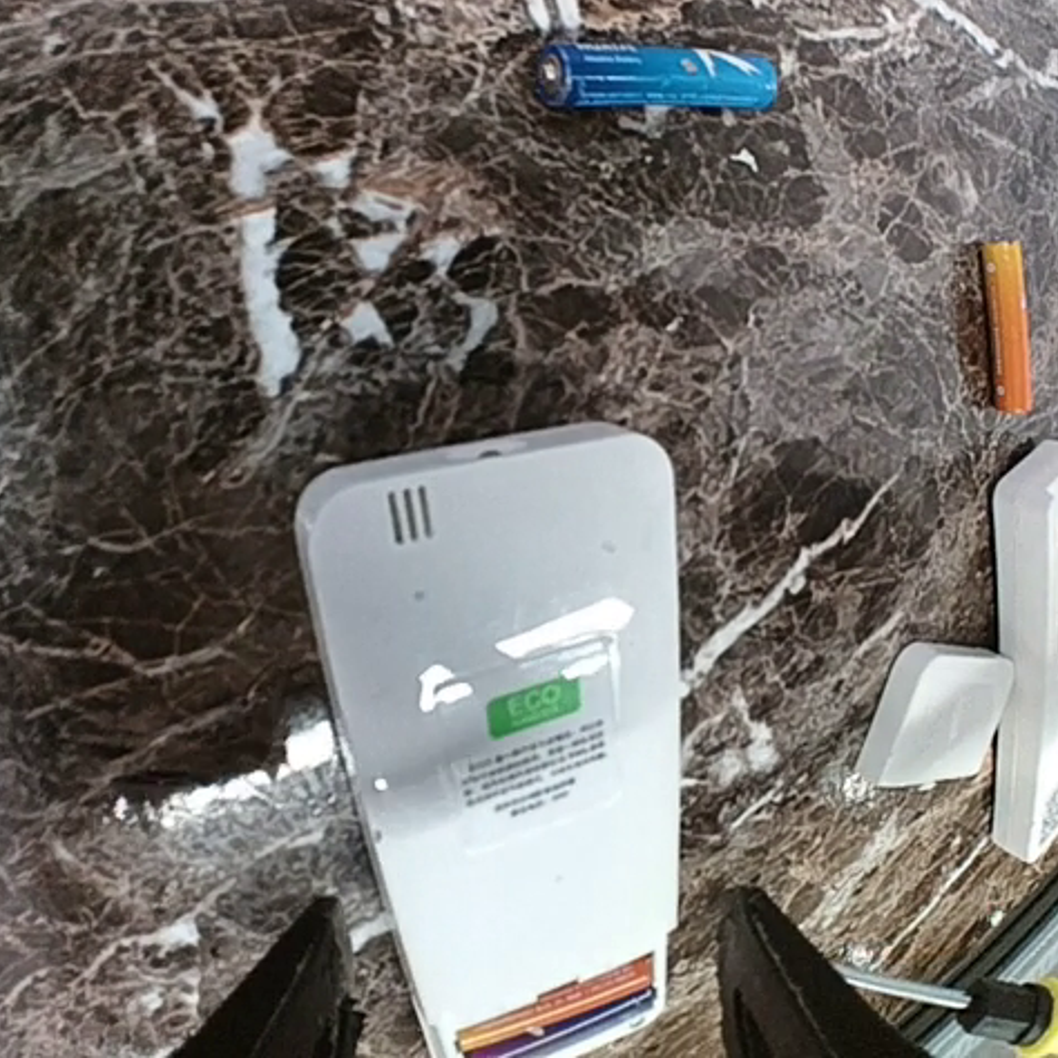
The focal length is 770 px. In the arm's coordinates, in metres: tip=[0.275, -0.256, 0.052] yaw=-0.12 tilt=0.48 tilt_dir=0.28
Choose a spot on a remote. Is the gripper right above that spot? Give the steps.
Remote: pixel (496, 701)
Where the gripper would land: (475, 842)
Offset right in the image ≈ 0.004 m
Offset up in the image ≈ 0.024 m
Image right, in the arm's axes = (cos(yaw), sin(yaw)) = (cos(-0.12), sin(-0.12)) = (0.993, -0.120)
Image up, in the arm's axes = (-sin(yaw), cos(yaw)) = (0.120, 0.993)
Move = offset right * image right + offset up * image up = 0.004 * (0.993, -0.120) + 0.024 * (0.120, 0.993) = (0.007, 0.023) m
Goal = tip + move = (0.275, -0.256) + (0.007, 0.023) = (0.282, -0.233) m
Distance to move = sqrt(0.007^2 + 0.023^2) = 0.024 m
Lined up (within 0.02 m)? 0.024 >= 0.02, so no
